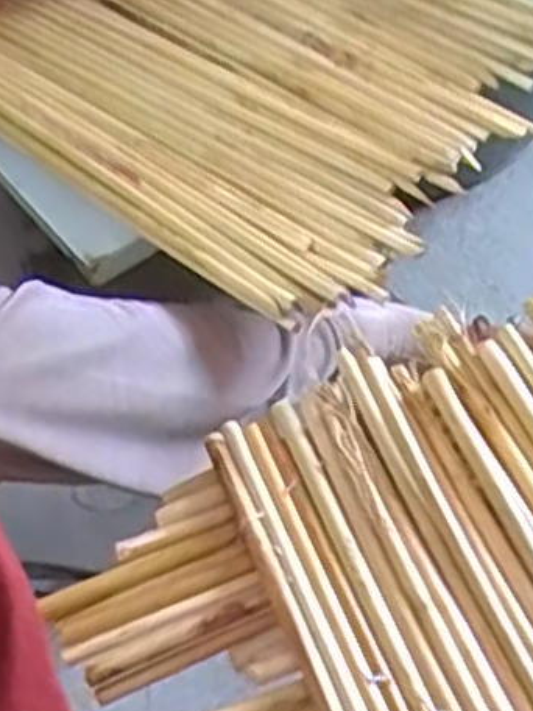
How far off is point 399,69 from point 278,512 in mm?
429

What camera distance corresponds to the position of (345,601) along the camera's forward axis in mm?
381

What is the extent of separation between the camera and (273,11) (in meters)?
0.795

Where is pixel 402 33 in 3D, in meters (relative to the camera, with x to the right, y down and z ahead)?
(0.097, -0.229, 0.755)

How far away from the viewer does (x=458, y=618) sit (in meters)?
0.370

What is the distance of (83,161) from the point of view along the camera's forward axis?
27.56 inches

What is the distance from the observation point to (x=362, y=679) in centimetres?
36.4

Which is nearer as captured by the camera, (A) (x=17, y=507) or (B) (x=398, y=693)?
(B) (x=398, y=693)

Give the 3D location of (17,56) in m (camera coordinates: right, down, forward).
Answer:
(-0.177, -0.212, 0.758)

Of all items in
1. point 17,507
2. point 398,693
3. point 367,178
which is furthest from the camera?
point 17,507

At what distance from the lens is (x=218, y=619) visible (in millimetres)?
393

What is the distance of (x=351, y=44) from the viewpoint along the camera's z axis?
2.482 ft

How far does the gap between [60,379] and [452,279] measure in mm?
464

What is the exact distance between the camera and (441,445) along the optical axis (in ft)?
1.363

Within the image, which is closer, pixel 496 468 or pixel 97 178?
pixel 496 468

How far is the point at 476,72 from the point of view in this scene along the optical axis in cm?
71.9

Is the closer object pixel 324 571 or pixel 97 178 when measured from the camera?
pixel 324 571

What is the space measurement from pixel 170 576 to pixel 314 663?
0.068m

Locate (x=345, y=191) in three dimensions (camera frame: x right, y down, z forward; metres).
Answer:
(0.050, -0.103, 0.662)

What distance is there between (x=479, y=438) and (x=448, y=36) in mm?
418

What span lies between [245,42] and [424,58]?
5.18 inches

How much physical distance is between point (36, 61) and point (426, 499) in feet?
1.630

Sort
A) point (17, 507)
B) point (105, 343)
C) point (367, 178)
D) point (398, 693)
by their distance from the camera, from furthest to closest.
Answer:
point (17, 507)
point (367, 178)
point (105, 343)
point (398, 693)
